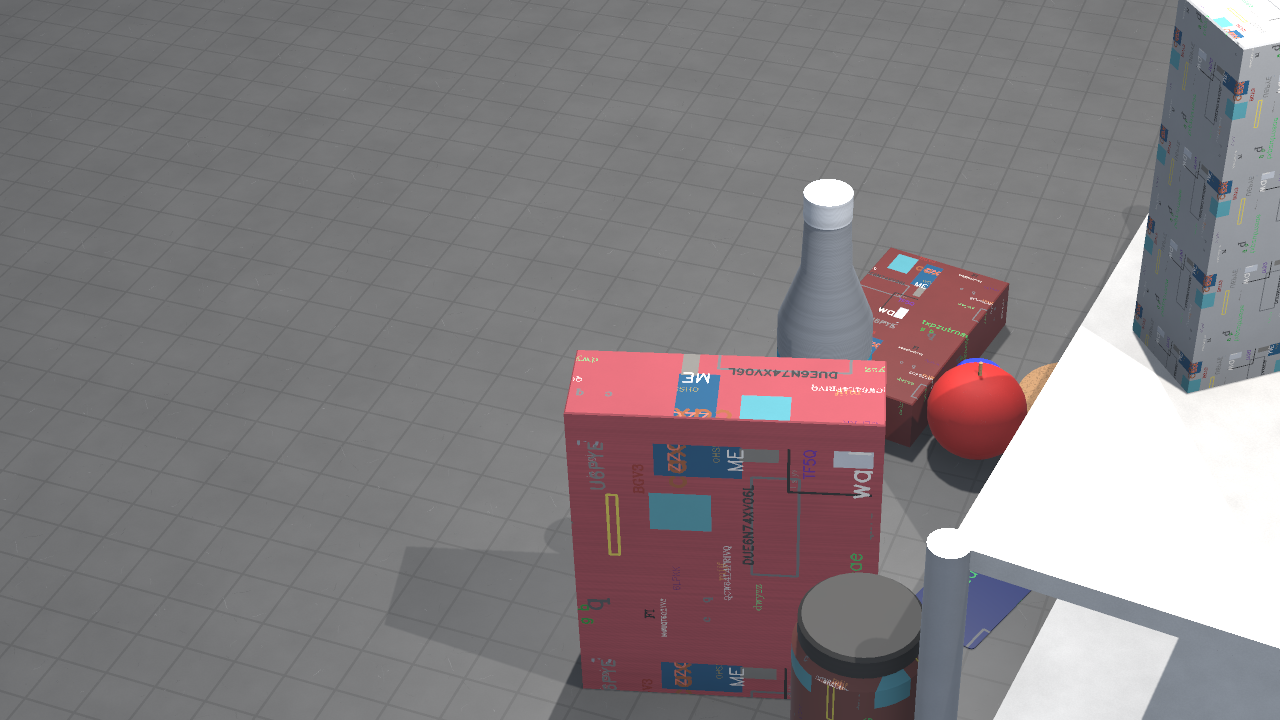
How do the spot at pixel 1214,196 and the spot at pixel 721,630 compare, which is closer to the camera?
Answer:
Pretty sure it's the spot at pixel 1214,196.
How do the spot at pixel 1114,641 and the spot at pixel 1189,51 compare, which is closer to the camera?
Answer:
Pretty sure it's the spot at pixel 1189,51.
How do the spot at pixel 300,533 and the spot at pixel 798,640 compare, which is closer to the camera?
Answer:
Pretty sure it's the spot at pixel 798,640.
Camera distance of the jar seen at 855,650?
Answer:
Depth: 104.9cm.
Can you tell if the box seen at 715,510 is more than 70cm away from the camera? Reply YES or NO.
Answer:
YES.
Tell me the distance from the viewpoint to the spot at pixel 647,515.
Answer:
Looks like 115.2cm.
